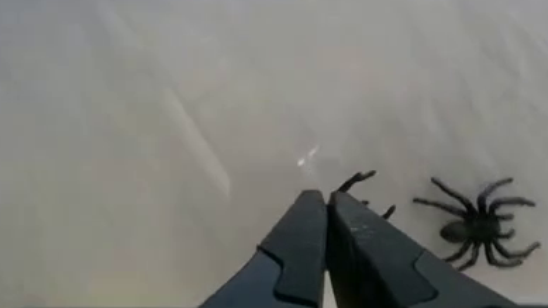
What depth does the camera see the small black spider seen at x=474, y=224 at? Estimated at 13 centimetres.
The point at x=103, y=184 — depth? It's about 16 centimetres away.
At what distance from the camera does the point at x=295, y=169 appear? The camera is 14 centimetres from the point at x=295, y=169.
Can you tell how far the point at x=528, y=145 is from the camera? The camera is 13 centimetres from the point at x=528, y=145.
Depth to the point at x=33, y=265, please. The point at x=33, y=265 sits about 16 centimetres away.
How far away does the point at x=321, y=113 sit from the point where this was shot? It's about 14 centimetres away.
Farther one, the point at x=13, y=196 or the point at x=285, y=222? The point at x=13, y=196 is the more distant one.
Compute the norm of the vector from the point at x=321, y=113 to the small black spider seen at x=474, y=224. It's about 5 centimetres.
